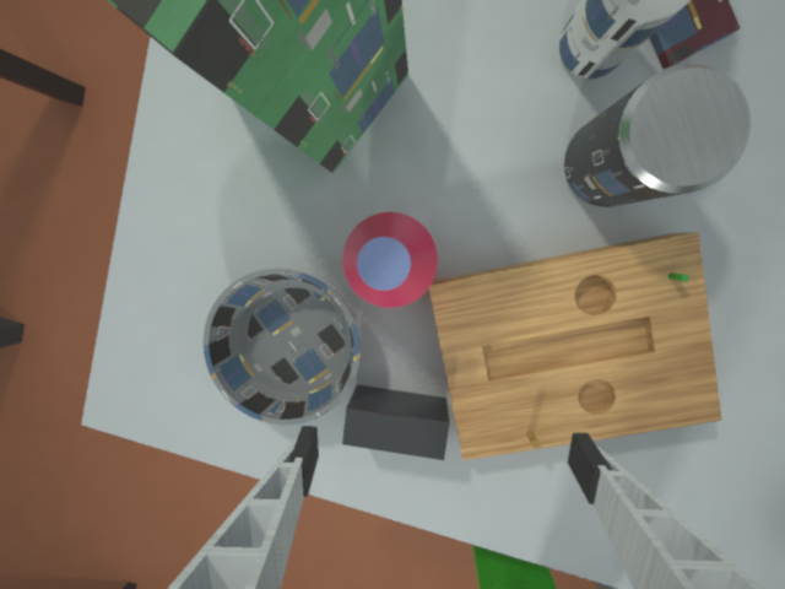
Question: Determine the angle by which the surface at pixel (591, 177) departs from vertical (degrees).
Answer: 0

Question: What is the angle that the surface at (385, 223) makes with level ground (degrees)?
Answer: 56

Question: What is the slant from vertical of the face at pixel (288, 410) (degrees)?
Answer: 16

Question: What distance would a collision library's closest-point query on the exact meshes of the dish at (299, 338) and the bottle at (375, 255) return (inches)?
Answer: 0.9

